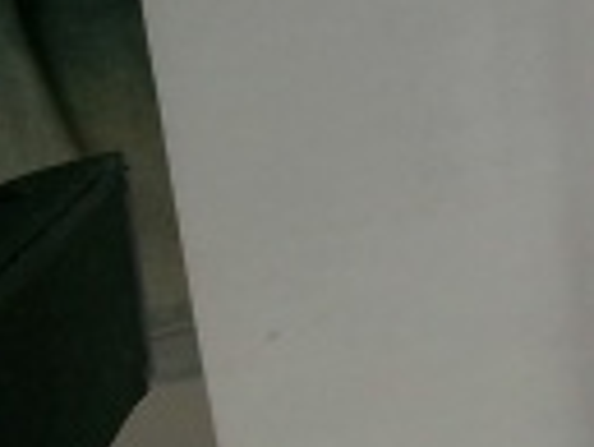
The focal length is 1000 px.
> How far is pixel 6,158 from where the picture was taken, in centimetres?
Somewhere near 40 cm.
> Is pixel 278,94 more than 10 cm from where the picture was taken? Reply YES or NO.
YES
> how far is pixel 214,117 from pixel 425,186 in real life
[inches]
Best guess: 2 in.
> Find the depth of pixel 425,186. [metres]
Around 0.26 m.
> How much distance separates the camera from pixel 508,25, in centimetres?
I'd say 24 cm.
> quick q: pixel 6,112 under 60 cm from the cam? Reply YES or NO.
YES
